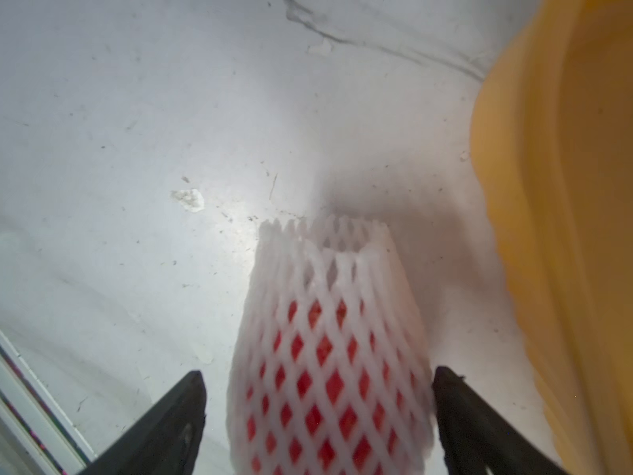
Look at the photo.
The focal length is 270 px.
[request] Which direction along the image's vertical axis must the gripper shift to point at the yellow tub at column 584, row 134? Reply in plain English.
[reply] Shift up, then it points at the yellow tub at column 584, row 134.
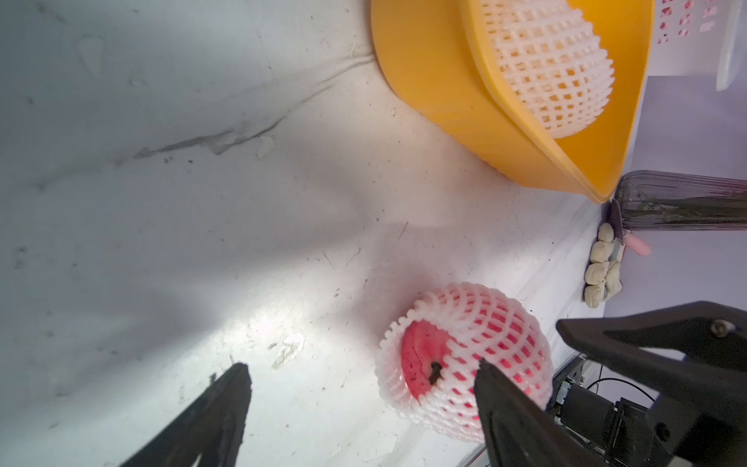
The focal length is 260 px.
[request] Which direction along the image's vertical axis must the gripper shift to point at the yellow tub at column 434, row 47? Reply in plain English.
[reply] Shift up, then it points at the yellow tub at column 434, row 47.
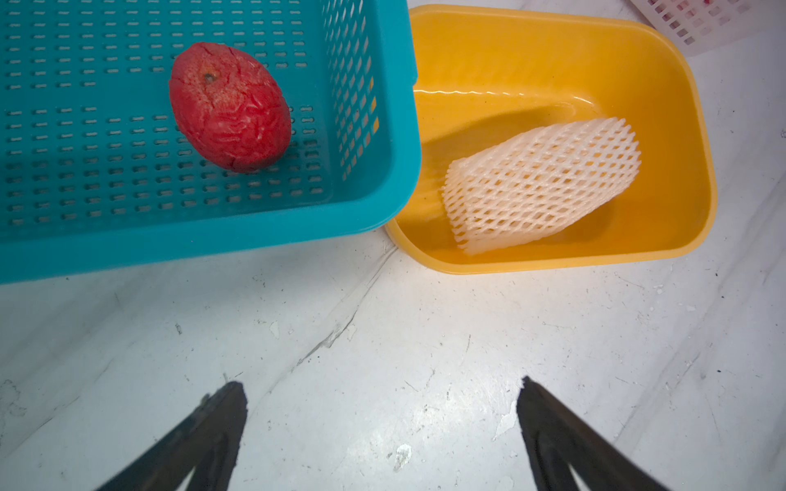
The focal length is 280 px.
[request] Which direction along the image's vertical axis must the gripper shift to point at the yellow tub at column 517, row 72? Reply in plain English.
[reply] Shift up, then it points at the yellow tub at column 517, row 72.
